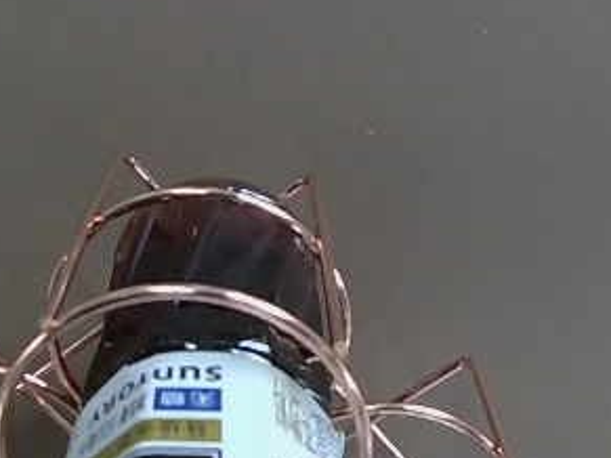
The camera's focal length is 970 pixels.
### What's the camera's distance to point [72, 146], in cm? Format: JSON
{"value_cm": 35.2}

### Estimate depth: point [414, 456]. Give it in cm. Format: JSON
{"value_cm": 38.5}

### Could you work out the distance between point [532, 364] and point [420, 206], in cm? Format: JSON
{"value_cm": 7.5}

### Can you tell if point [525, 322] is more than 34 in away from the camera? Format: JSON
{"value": false}

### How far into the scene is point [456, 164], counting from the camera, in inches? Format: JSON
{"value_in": 14.1}

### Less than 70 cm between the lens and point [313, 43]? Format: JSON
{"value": true}

